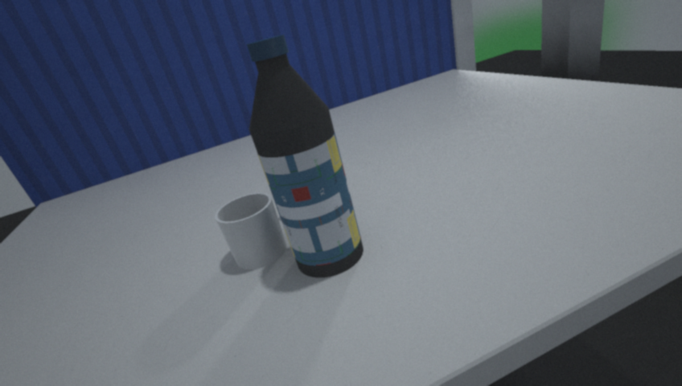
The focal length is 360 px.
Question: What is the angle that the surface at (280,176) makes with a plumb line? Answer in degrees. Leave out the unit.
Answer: 0

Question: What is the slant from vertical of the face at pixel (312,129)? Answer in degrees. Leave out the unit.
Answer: 0

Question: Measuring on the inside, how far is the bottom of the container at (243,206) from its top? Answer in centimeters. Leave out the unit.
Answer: 5.6

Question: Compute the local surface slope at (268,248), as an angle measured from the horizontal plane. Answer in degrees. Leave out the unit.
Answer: 88

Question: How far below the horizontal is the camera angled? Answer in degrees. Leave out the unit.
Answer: 26

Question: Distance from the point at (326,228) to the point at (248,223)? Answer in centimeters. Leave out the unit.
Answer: 8.7

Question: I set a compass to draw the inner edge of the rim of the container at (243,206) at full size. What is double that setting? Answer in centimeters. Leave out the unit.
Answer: 5.5

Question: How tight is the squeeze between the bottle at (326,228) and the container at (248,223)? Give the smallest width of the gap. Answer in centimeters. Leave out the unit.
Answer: 1.9

